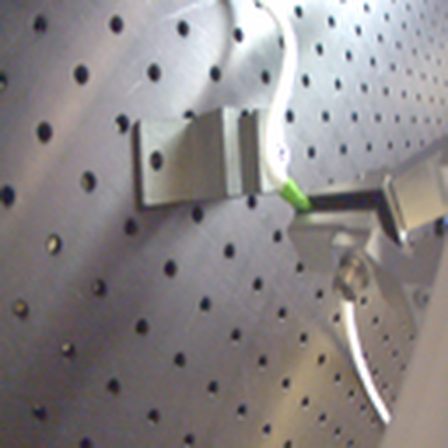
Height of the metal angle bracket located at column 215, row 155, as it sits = 2.9 cm
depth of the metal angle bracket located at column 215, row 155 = 16.0 cm
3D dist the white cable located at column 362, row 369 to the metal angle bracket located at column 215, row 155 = 18.5 cm
